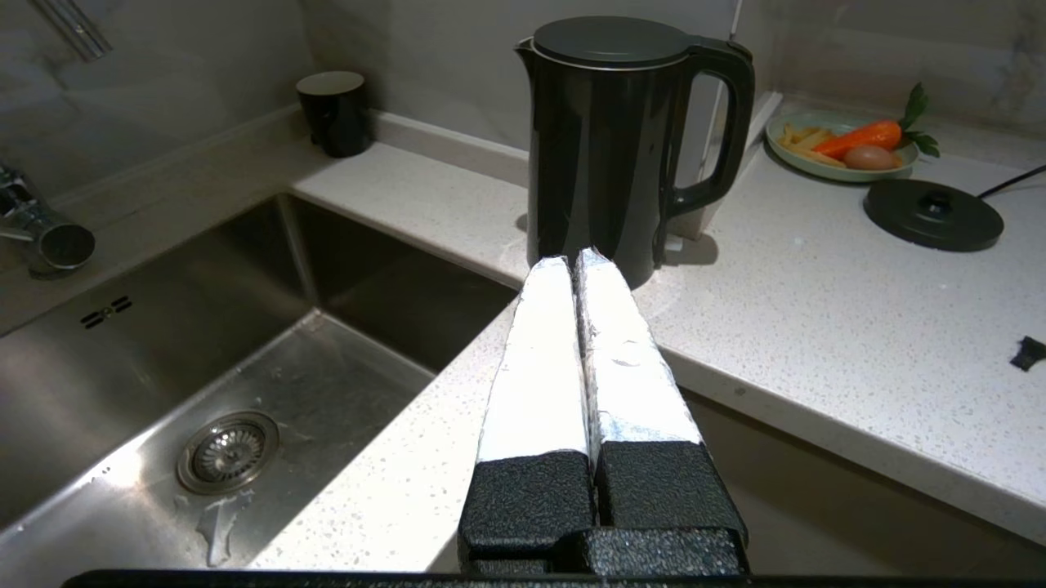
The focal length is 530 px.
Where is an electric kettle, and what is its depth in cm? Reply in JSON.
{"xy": [605, 139], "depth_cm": 43.3}
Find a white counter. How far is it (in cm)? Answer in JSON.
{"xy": [817, 310], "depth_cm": 51.7}
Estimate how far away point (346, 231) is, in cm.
68.3
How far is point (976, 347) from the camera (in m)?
0.479
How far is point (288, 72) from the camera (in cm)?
77.9
